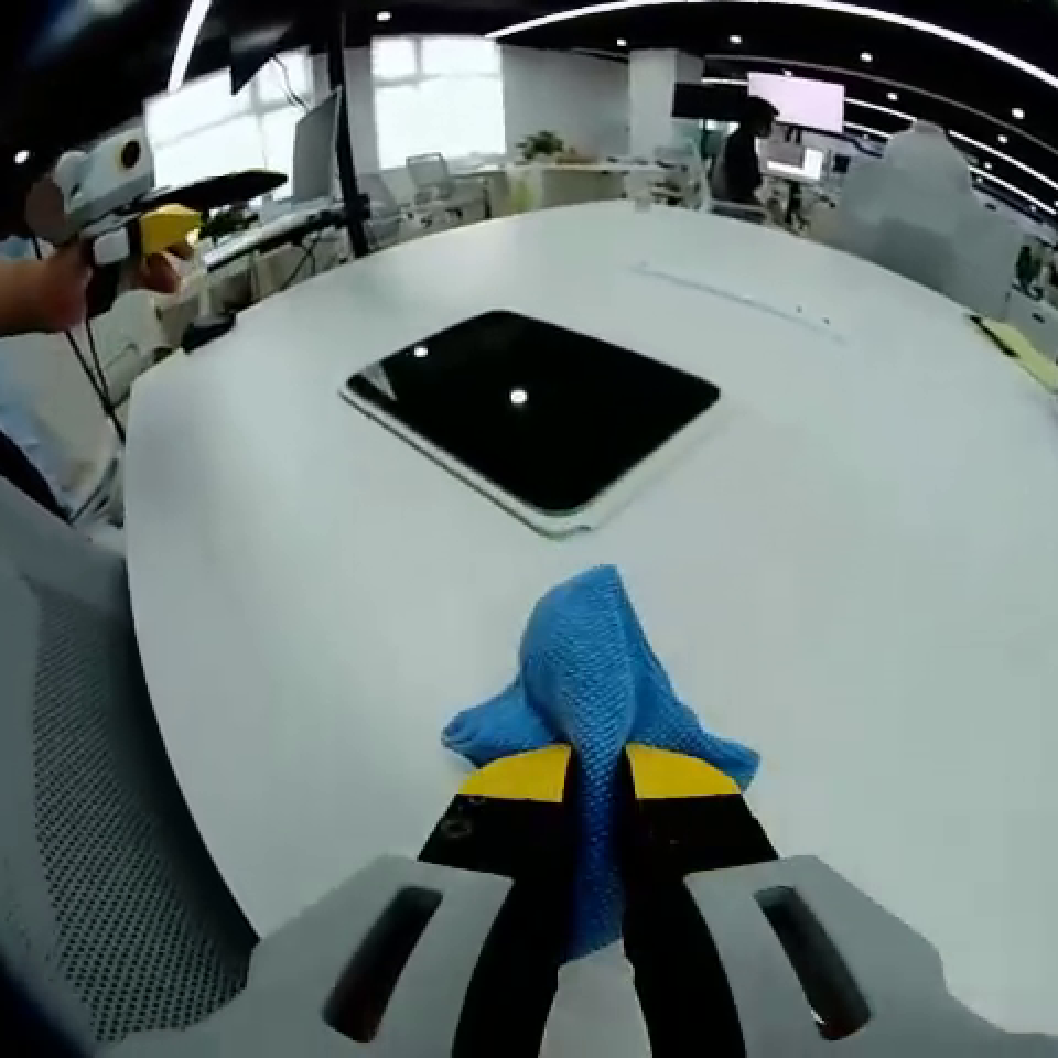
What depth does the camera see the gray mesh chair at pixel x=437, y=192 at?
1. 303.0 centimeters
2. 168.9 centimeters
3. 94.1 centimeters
1.
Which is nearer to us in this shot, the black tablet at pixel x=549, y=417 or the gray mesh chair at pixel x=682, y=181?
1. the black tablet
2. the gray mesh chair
1.
